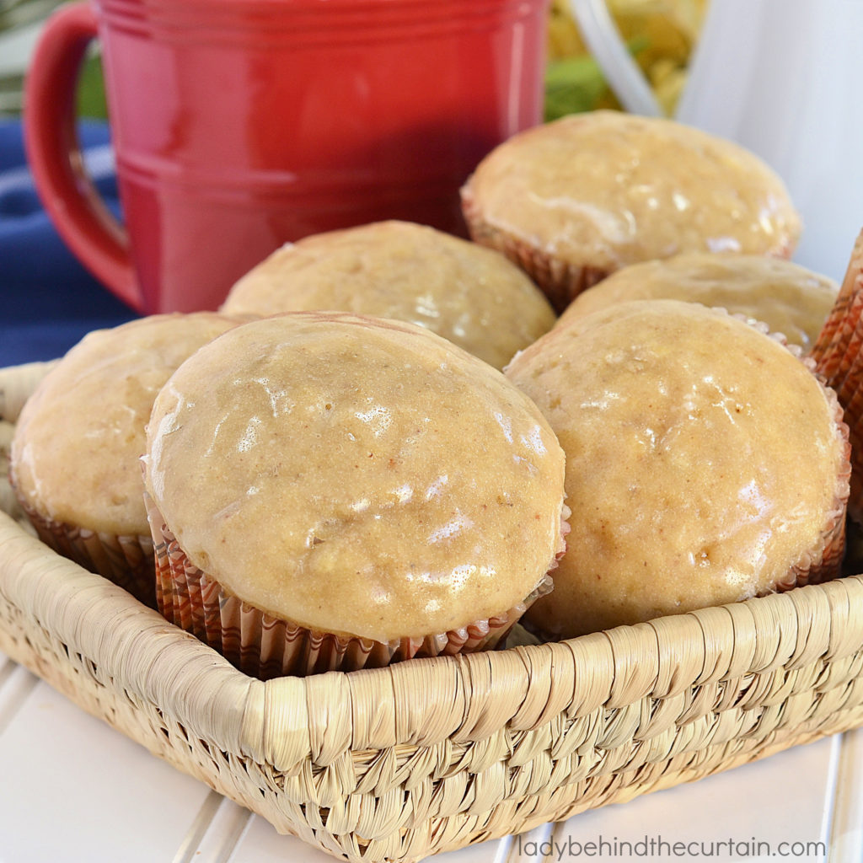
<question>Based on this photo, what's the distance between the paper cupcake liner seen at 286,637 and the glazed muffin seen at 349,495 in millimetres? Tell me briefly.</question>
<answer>Roughly 26 mm in a straight line.</answer>
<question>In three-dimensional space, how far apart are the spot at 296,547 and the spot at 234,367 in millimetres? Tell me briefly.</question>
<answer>I'd say 36 mm.</answer>
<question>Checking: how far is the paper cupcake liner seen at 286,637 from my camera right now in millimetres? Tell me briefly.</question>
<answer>The camera is 263 mm from the paper cupcake liner seen at 286,637.</answer>
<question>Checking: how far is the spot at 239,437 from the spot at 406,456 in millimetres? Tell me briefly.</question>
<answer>~28 mm</answer>
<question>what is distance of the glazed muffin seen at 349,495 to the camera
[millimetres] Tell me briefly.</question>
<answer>Approximately 261 mm.</answer>
